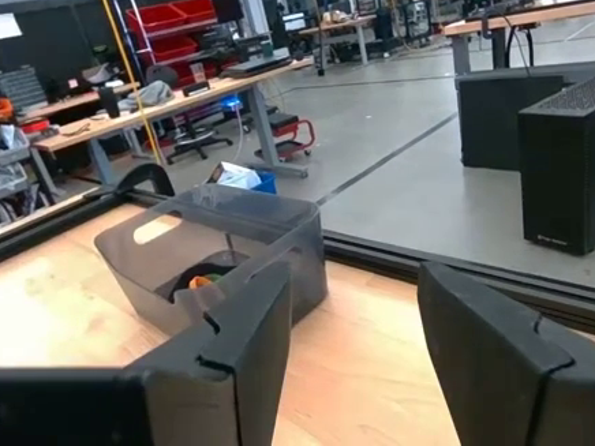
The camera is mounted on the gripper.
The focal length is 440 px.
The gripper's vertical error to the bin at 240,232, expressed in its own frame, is 0.142 m down.
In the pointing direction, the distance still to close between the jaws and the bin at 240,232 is 0.343 m.
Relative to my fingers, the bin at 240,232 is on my left.
